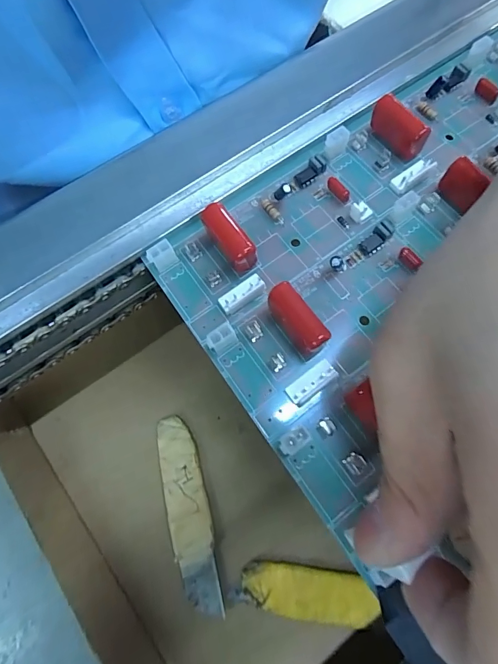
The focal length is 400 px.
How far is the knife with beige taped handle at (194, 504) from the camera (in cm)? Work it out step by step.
Endpoints: (174, 416), (204, 614)
Actual span ≈ 11.0 cm
Apparent span = √((204 − 174)² + (614 − 416)²) = 200 px
Depth = focal length × actual span / apparent span = 400 × 11.0 / 200 = 22.0 cm
